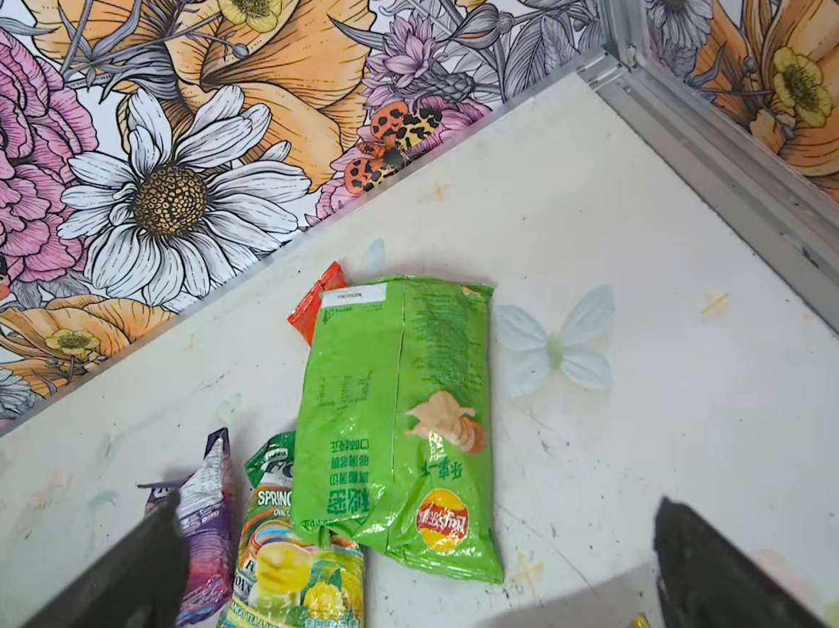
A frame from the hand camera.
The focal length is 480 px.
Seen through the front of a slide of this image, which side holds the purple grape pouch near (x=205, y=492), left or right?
left
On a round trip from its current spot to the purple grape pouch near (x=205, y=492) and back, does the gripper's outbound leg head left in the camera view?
yes
